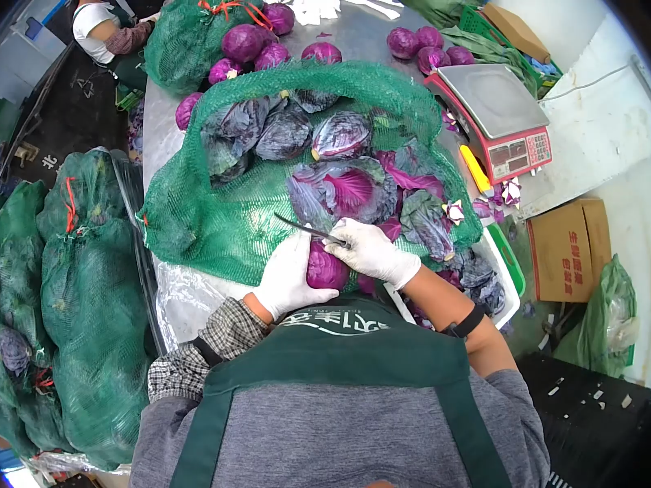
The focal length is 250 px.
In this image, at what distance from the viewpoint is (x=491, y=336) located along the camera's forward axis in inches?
10.30

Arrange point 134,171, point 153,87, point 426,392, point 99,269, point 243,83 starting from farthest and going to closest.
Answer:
1. point 134,171
2. point 153,87
3. point 99,269
4. point 243,83
5. point 426,392

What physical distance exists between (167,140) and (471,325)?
0.838 meters

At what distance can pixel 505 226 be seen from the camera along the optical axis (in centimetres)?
134.0

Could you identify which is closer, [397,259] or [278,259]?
[397,259]

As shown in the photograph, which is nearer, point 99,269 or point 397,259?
point 397,259

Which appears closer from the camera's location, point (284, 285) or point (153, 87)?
point (284, 285)

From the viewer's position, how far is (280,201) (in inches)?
20.80

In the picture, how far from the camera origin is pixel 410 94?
1.375ft

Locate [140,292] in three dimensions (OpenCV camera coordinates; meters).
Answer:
(-0.459, 0.122, 0.485)

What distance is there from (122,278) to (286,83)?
21.72 inches

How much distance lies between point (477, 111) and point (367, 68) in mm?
267

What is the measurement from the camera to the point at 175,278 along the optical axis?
1.655 ft

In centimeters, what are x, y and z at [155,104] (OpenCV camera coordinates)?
(-58.3, -49.2, 61.6)

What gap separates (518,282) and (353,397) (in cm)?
132.9

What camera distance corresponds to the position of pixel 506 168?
1.523 ft

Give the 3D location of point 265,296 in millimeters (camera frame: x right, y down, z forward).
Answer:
(-89, 79, 361)

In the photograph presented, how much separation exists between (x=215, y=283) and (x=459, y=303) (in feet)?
1.533

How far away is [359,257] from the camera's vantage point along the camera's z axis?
0.350 meters

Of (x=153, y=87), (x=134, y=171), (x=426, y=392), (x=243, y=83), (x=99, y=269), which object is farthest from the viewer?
(x=134, y=171)

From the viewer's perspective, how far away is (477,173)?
19.49 inches

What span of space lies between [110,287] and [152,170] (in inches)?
13.81

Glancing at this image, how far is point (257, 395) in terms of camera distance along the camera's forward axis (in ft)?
0.539
